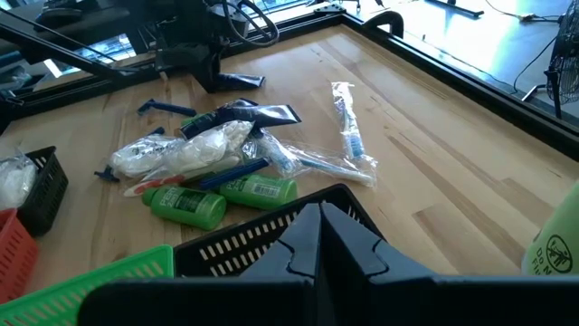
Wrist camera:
The green bottle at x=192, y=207 is where the red basket at x=19, y=249 has to end up. Which way does it move, left or right? Format: JSON -> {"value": "right"}
In the robot's view, is the green bottle wider than 1.9 centimetres? Format: JSON -> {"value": true}
